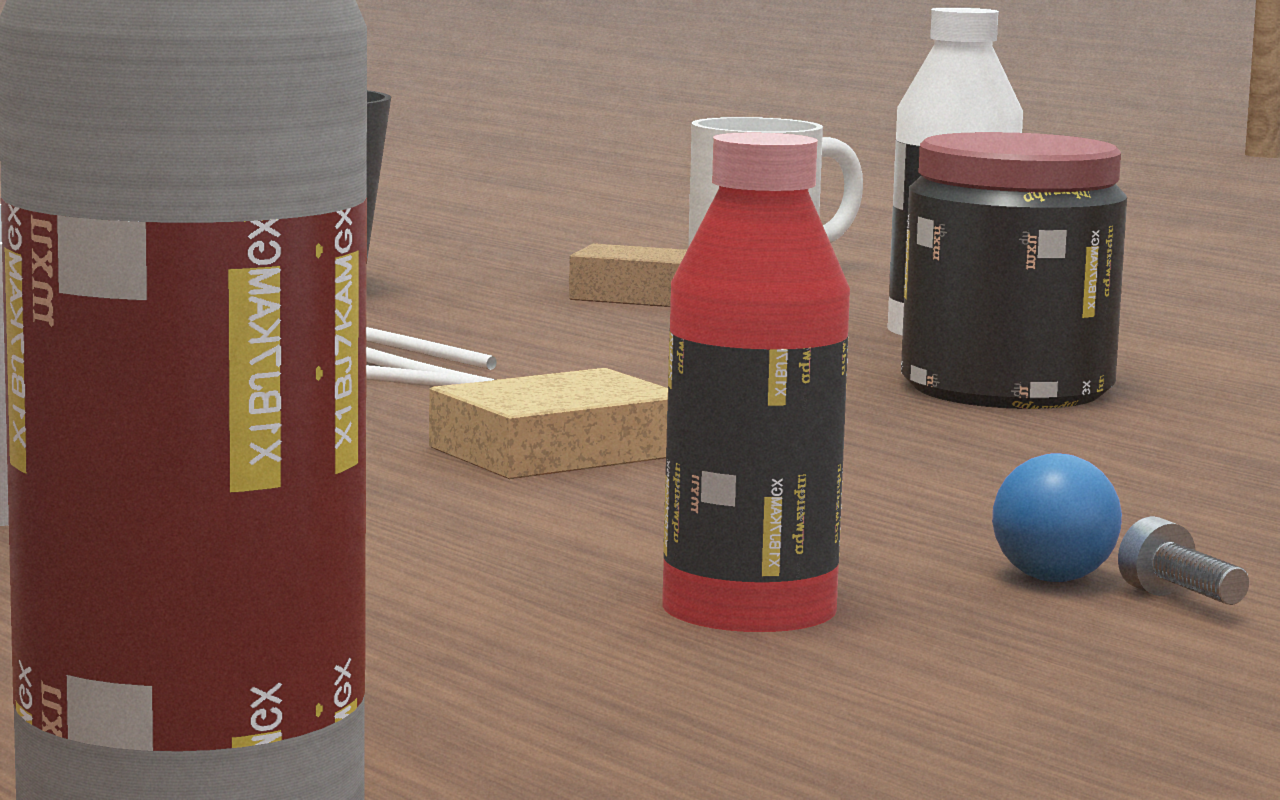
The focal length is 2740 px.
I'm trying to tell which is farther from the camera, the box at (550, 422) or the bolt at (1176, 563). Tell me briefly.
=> The box is farther.
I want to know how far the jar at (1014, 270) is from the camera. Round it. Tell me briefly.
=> Depth: 109 cm.
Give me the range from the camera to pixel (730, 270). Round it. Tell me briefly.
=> About 78 cm from the camera.
